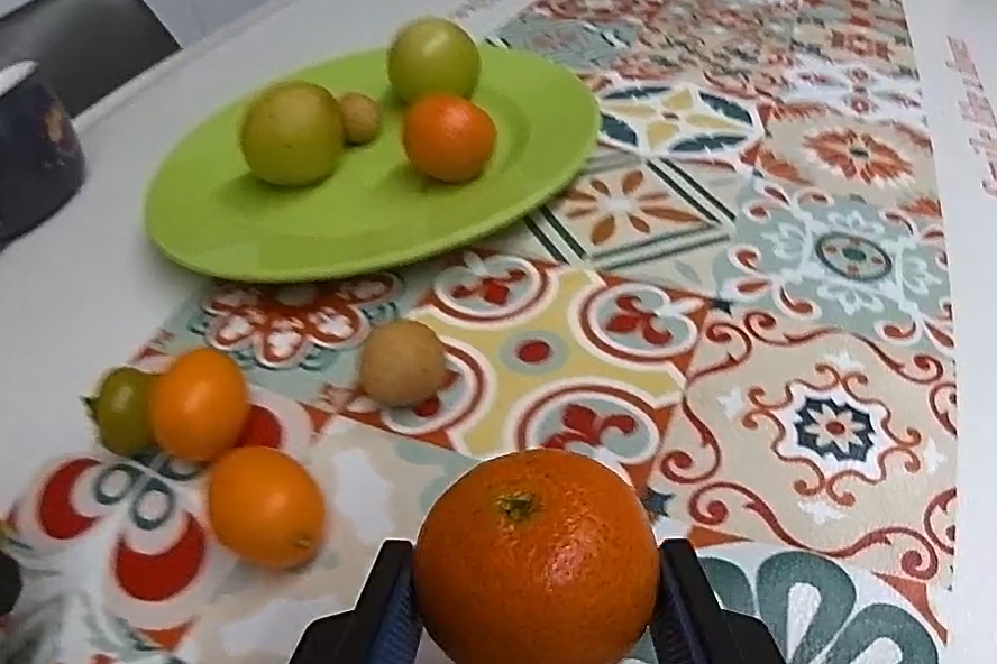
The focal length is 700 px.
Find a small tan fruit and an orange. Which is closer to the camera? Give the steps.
Small tan fruit: pixel (403, 366), depth ≈ 20.1 cm
Orange: pixel (534, 559), depth ≈ 9.9 cm
Depths: 9.9 < 20.1
Closer to the camera: orange
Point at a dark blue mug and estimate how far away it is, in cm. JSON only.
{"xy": [10, 154], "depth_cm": 29.2}
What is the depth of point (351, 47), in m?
0.453
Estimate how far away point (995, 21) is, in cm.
50.2
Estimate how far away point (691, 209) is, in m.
0.280
